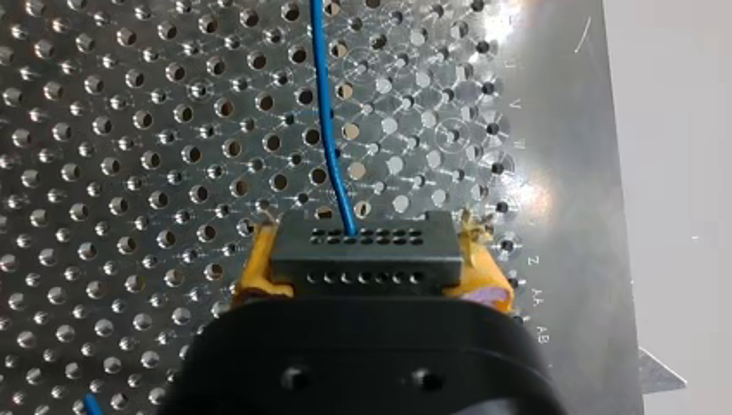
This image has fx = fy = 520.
The range from the camera to the black connector @ <363, 260> is 4.4 inches.
The range from the camera to the point at <715, 313> is 11.3 inches.
Straight-line distance, the black connector @ <363, 260> to the point at <706, 270>: 10.0 inches.
Along the camera's viewing axis, the point at <195, 300> is 10.5 inches out.
